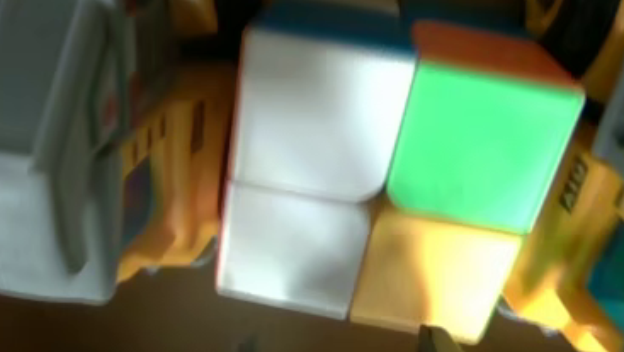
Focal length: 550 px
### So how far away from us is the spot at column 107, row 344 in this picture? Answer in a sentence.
The distance from the camera to the spot at column 107, row 344 comes out to 18.1 cm.

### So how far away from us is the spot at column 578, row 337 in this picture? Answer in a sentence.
The distance from the camera to the spot at column 578, row 337 comes out to 10.7 cm.

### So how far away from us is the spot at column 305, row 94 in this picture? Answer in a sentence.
The distance from the camera to the spot at column 305, row 94 comes out to 7.9 cm.

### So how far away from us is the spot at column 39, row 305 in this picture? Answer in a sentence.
The distance from the camera to the spot at column 39, row 305 comes out to 17.3 cm.

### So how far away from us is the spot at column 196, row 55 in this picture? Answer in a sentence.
The distance from the camera to the spot at column 196, row 55 comes out to 10.0 cm.

